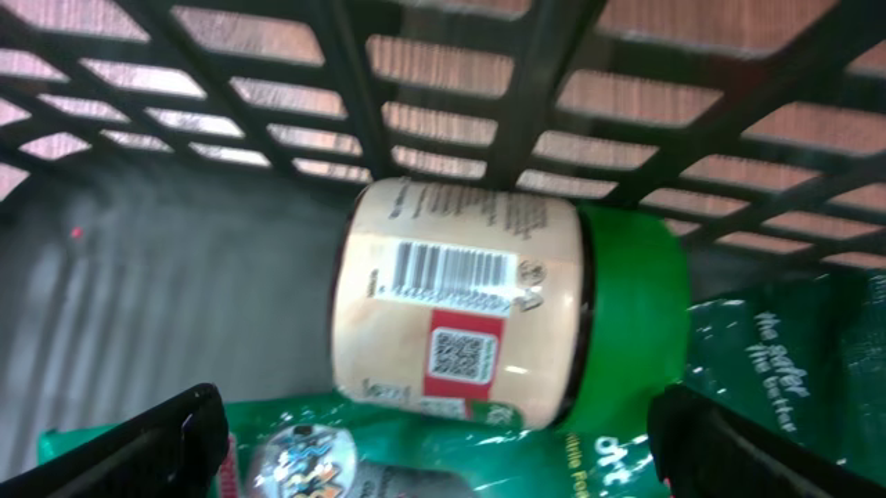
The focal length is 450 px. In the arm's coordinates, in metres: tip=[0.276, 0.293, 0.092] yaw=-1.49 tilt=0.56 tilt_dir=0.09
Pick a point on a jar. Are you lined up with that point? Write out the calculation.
Jar: at (443, 299)
Going straight down, the gripper lands at: (441, 396)
Gap right in the image ≈ 0.000 m
Gap up in the image ≈ 0.023 m
Image right, in the arm's axes = (cos(yaw), sin(yaw)) = (cos(-1.49), sin(-1.49)) = (0.081, -0.997)
Image up, in the arm's axes = (-sin(yaw), cos(yaw)) = (0.997, 0.081)
Move = gap right · image right + gap up · image up = 0.000 · (0.081, -0.997) + 0.023 · (0.997, 0.081) = (0.023, 0.002) m
New position = tip + move = (0.276, 0.293) + (0.023, 0.002) = (0.299, 0.295) m
Distance to move = √(0.023² + 0.002²) = 0.023 m
Lined up (within 0.02 m)? 0.023 ≥ 0.02, so no
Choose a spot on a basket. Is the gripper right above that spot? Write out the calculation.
Basket: at (457, 69)
Going straight down, the gripper lands at: (441, 396)
Gap right in the image ≈ 0.002 m
Gap up in the image ≈ 0.065 m
Image right, in the arm's axes = (cos(yaw), sin(yaw)) = (cos(-1.49), sin(-1.49)) = (0.081, -0.997)
Image up, in the arm's axes = (-sin(yaw), cos(yaw)) = (0.997, 0.081)
Move = gap right · image right + gap up · image up = 0.002 · (0.081, -0.997) + 0.065 · (0.997, 0.081) = (0.065, 0.003) m
New position = tip + move = (0.276, 0.293) + (0.065, 0.003) = (0.341, 0.296) m
Distance to move = √(0.065² + 0.003²) = 0.065 m
Lined up (within 0.02 m)? 0.065 ≥ 0.02, so no
